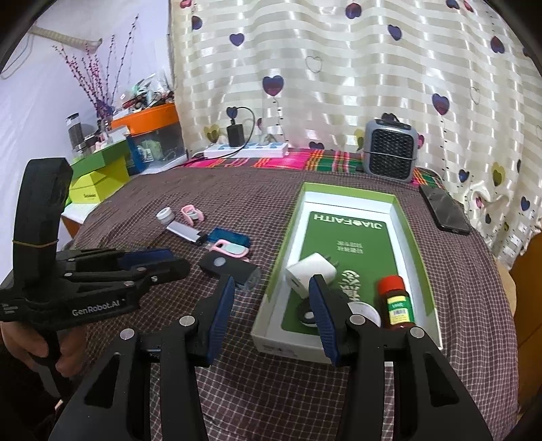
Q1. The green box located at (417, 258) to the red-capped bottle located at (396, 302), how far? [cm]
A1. approximately 7.1 cm

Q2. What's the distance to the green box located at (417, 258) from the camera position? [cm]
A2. approximately 17.7 cm

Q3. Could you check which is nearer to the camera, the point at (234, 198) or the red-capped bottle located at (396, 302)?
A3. the red-capped bottle located at (396, 302)

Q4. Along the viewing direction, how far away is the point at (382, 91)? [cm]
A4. approximately 40.2 cm

